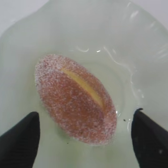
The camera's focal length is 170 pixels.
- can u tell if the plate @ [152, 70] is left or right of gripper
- Right
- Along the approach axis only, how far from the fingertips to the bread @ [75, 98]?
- 4.6 centimeters
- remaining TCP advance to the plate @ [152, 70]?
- 10.9 centimeters
